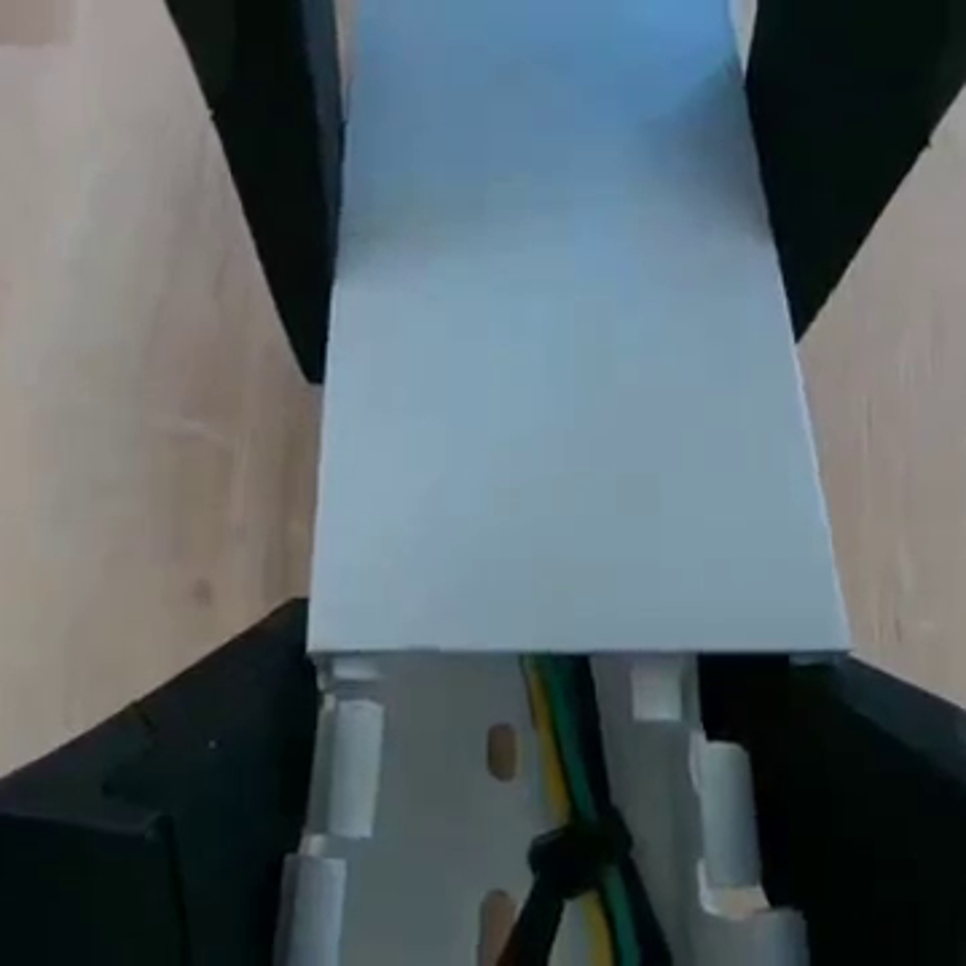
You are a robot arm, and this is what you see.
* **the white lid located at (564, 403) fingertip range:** 1.5 inches.
